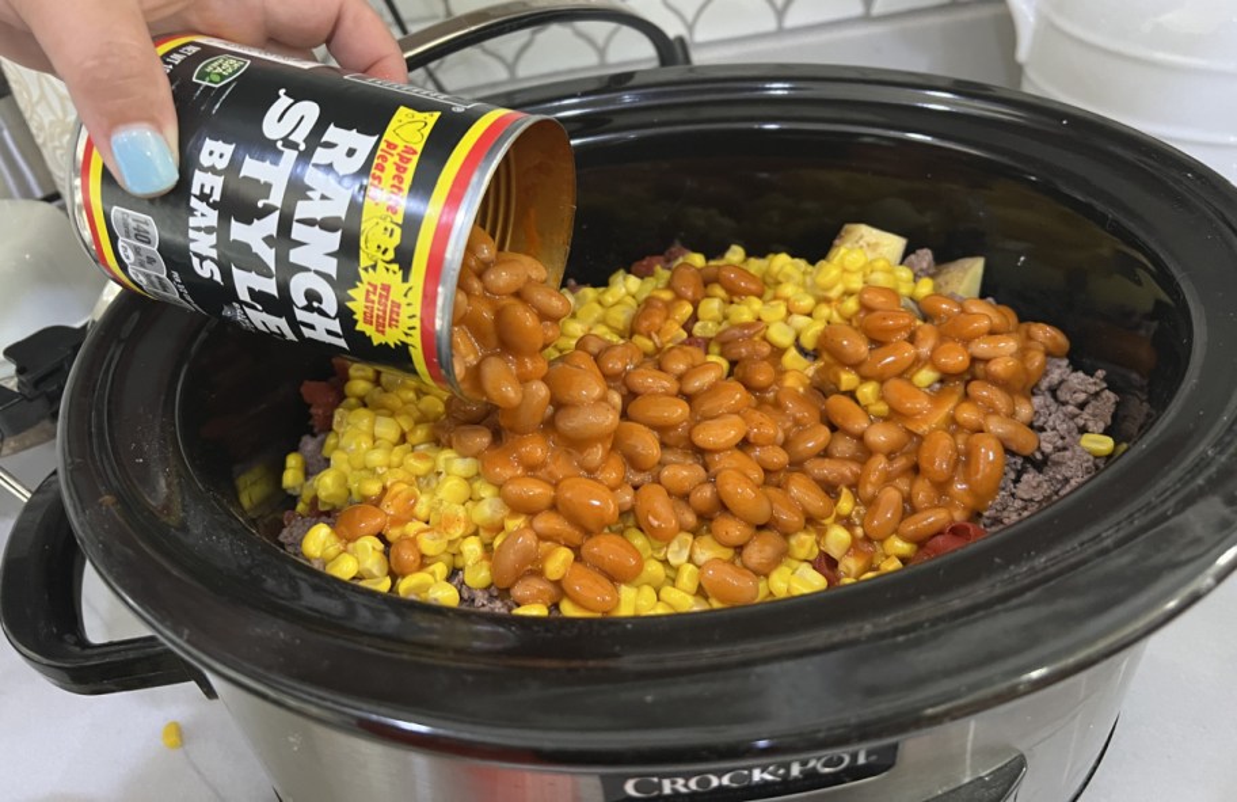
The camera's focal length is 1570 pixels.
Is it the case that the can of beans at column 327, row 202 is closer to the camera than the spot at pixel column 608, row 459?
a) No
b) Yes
b
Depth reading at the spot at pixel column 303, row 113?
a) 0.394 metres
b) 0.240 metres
a
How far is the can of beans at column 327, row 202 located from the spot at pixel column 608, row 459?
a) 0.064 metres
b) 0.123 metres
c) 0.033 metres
b
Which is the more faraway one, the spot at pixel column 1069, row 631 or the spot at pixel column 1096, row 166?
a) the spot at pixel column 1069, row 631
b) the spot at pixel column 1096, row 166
b
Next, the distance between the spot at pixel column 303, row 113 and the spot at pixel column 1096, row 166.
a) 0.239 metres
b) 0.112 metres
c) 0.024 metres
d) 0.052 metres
a
